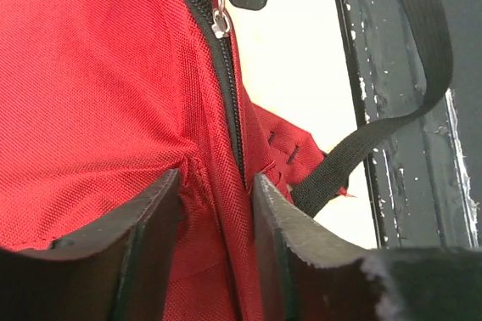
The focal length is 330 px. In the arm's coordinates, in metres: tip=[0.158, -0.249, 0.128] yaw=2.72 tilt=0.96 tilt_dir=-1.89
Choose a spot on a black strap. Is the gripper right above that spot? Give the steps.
Black strap: at (434, 47)
Where the gripper would land: (216, 180)
Error right in the picture ~ 0.150 m
Error up in the picture ~ 0.098 m
Picture right, in the arm's axes = (cos(yaw), sin(yaw)) = (cos(2.72), sin(2.72)) = (-0.912, 0.409)
Picture up, in the arm's axes = (-sin(yaw), cos(yaw)) = (-0.409, -0.912)
Move = error right * picture right + error up * picture up = 0.150 * (-0.912, 0.409) + 0.098 * (-0.409, -0.912) = (-0.177, -0.028) m
Goal = tip + move = (0.158, -0.249) + (-0.177, -0.028) = (-0.019, -0.277) m
Distance to move = sqrt((-0.177)**2 + (-0.028)**2) = 0.179 m
Lined up (within 0.02 m)? 0.179 >= 0.02, so no
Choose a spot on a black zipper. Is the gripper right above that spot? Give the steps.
Black zipper: at (227, 98)
Where the gripper would land: (216, 180)
Error right in the picture ~ 0.007 m
Error up in the picture ~ 0.035 m
Picture right, in the arm's axes = (cos(yaw), sin(yaw)) = (cos(2.72), sin(2.72)) = (-0.912, 0.409)
Picture up, in the arm's axes = (-sin(yaw), cos(yaw)) = (-0.409, -0.912)
Move = error right * picture right + error up * picture up = 0.007 * (-0.912, 0.409) + 0.035 * (-0.409, -0.912) = (-0.021, -0.029) m
Goal = tip + move = (0.158, -0.249) + (-0.021, -0.029) = (0.137, -0.278) m
Distance to move = sqrt((-0.021)**2 + (-0.029)**2) = 0.036 m
Lined up (within 0.02 m)? 0.036 >= 0.02, so no
